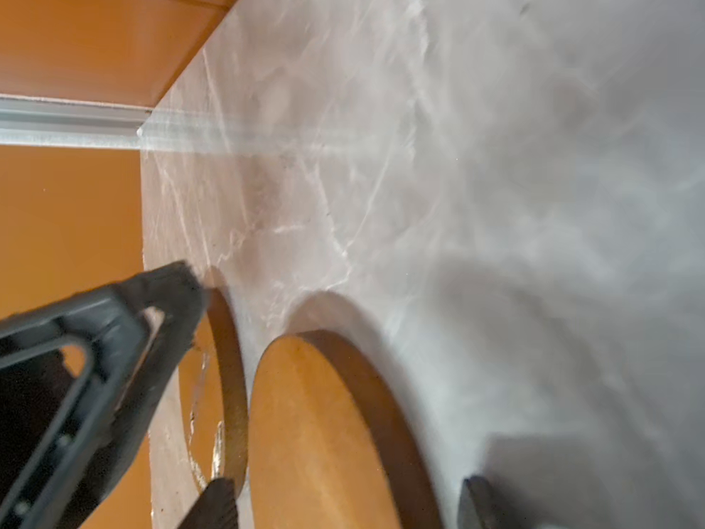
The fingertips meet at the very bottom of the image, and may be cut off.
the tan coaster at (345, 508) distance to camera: 12.1 centimetres.
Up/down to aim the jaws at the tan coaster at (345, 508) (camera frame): Down.
